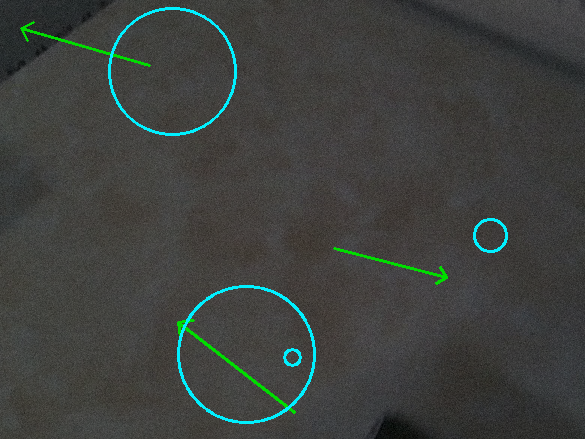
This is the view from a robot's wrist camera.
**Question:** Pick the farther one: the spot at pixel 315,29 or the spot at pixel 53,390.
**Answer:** spot at pixel 315,29

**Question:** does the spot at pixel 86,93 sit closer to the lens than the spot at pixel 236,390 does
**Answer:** No

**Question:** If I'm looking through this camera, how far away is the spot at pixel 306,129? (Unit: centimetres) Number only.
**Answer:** 44.4

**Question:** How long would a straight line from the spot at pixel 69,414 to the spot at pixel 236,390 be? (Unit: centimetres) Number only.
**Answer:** 10.4

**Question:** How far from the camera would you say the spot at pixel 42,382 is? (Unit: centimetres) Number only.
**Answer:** 37.8

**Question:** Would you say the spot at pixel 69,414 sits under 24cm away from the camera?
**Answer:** No

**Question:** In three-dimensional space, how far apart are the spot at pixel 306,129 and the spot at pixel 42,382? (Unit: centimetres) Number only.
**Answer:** 24.5

